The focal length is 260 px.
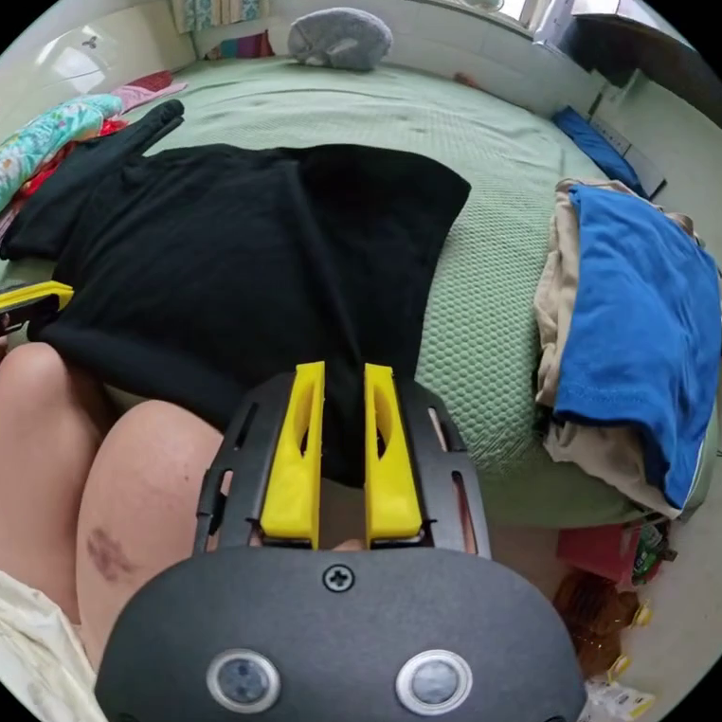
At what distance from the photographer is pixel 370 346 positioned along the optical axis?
0.582 ft

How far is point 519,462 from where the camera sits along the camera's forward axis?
0.18 meters

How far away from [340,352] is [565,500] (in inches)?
9.82

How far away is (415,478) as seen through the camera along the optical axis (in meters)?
0.07

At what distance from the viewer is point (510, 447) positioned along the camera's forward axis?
0.578 ft

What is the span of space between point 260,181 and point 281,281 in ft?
0.48

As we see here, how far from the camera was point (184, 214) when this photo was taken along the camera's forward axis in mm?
214

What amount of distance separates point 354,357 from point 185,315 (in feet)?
0.44

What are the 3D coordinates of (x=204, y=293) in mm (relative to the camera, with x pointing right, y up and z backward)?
(-123, 55, -182)

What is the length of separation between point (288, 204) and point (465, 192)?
0.17 meters

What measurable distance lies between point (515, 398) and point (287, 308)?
183mm

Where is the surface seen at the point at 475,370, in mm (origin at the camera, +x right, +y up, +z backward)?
(84, -6, -183)

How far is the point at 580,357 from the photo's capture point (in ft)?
0.39

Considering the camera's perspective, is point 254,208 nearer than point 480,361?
No

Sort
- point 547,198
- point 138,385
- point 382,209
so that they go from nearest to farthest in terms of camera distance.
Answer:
point 138,385
point 382,209
point 547,198

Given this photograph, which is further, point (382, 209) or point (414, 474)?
point (382, 209)

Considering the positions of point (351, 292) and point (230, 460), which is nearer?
point (230, 460)

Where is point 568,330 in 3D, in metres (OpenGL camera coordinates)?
(0.138, 0.022, -0.145)

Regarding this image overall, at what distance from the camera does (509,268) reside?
227 mm

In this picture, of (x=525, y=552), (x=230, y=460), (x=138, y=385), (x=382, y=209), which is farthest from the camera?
(x=525, y=552)

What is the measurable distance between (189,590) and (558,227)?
0.35 m

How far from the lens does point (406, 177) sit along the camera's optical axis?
211mm

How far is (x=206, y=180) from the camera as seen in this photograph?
23.5 centimetres
